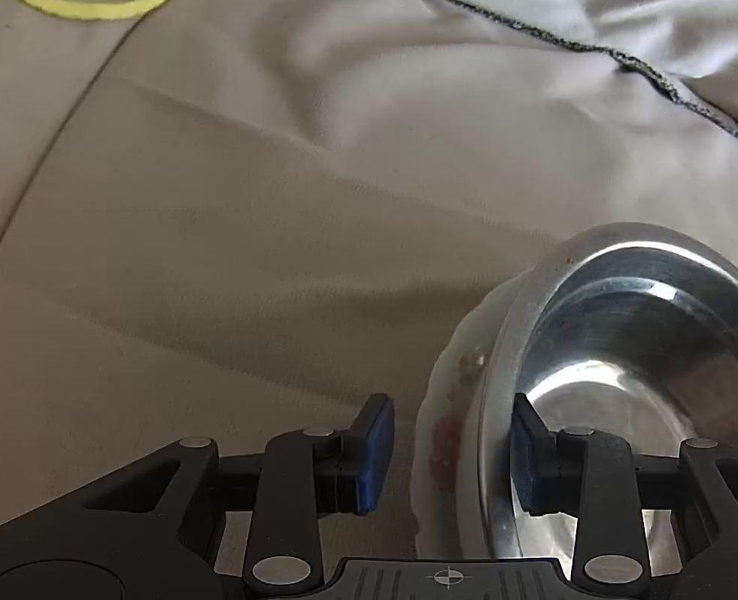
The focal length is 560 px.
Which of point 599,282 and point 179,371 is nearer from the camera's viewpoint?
point 599,282

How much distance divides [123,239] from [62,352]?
5.4cm

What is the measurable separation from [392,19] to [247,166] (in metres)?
0.159

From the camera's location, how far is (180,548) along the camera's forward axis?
6.7cm

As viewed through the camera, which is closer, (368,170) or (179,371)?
(179,371)

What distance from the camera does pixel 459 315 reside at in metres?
0.234

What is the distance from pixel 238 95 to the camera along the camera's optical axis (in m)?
0.270

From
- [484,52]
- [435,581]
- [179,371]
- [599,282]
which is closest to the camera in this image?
[435,581]

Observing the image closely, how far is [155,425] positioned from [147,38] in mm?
230

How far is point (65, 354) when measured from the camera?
0.619 feet

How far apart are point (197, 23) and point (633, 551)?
0.343 m

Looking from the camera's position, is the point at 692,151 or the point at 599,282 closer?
the point at 599,282

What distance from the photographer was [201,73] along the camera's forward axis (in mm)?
277

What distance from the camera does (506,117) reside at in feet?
1.011

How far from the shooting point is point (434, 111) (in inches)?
11.53

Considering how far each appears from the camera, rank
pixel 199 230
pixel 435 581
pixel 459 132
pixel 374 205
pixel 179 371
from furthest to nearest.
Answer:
pixel 459 132 → pixel 374 205 → pixel 199 230 → pixel 179 371 → pixel 435 581

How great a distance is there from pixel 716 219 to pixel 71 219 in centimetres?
38.8

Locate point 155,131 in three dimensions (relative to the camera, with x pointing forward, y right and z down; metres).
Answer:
(0.250, -0.105, -0.079)

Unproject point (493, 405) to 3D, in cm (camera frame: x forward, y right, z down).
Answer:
(11.5, 2.6, 2.2)

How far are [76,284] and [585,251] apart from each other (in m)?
0.186

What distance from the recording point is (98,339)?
195 mm

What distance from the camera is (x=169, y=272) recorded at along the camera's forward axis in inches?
8.43

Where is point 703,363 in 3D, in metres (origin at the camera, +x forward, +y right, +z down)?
(0.175, 0.118, 0.024)
